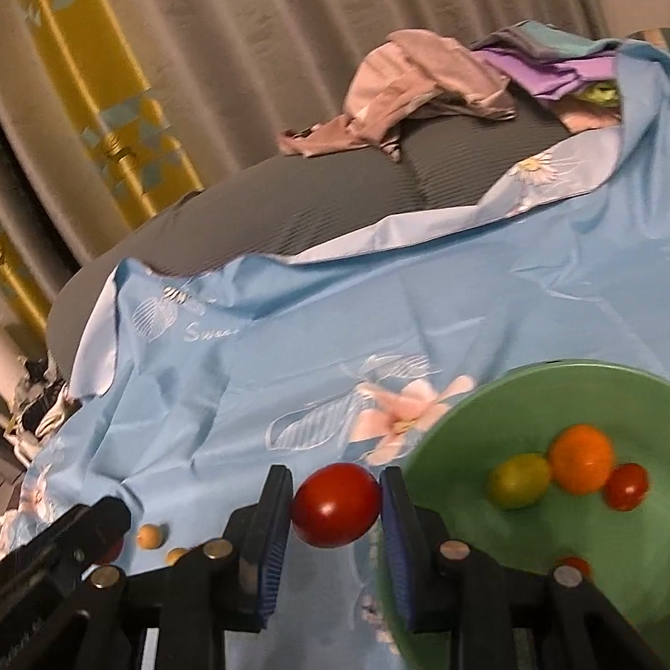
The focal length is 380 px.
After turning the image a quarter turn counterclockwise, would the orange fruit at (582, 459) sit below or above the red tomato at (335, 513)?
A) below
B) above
B

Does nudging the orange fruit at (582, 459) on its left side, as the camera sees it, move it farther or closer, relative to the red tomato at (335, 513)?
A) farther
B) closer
A

